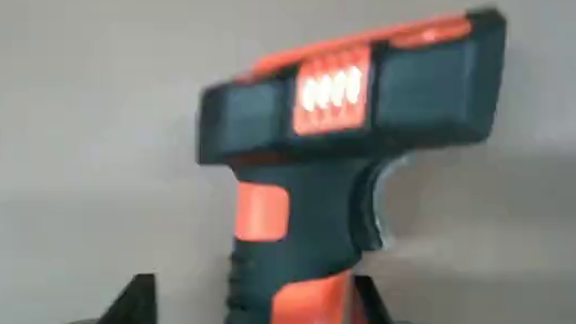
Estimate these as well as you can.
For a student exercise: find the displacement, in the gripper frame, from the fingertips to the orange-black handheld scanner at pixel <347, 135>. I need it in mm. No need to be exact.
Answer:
right 27; up 60; back 36
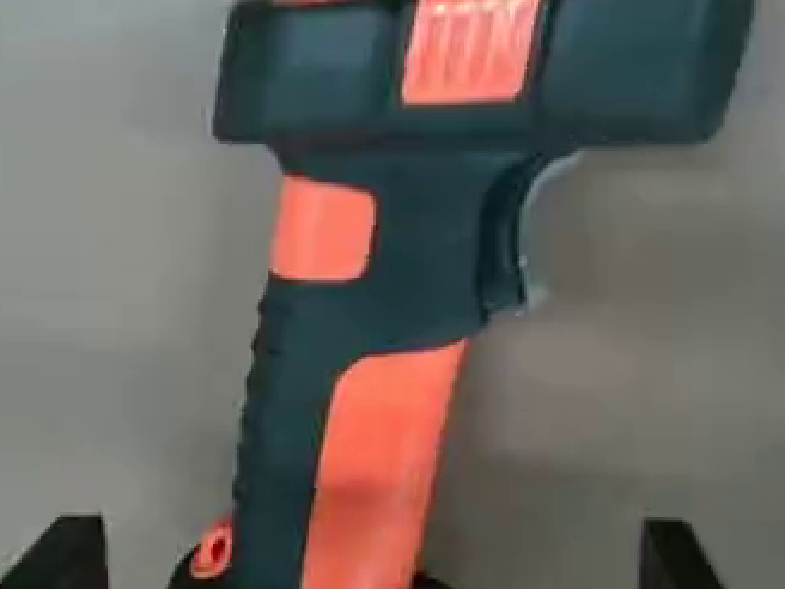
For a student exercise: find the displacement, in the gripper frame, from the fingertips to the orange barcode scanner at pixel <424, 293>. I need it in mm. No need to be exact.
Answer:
right 7; up 37; forward 24
